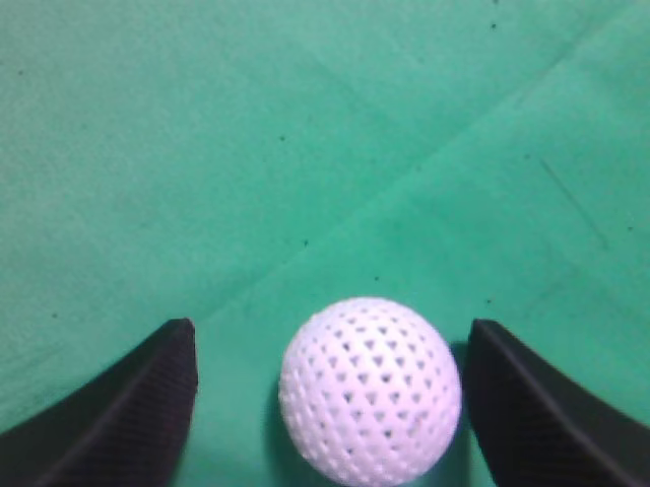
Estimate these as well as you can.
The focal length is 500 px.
Operator: Say the depth of the ball located at (370,388).
Robot: 3.8 inches
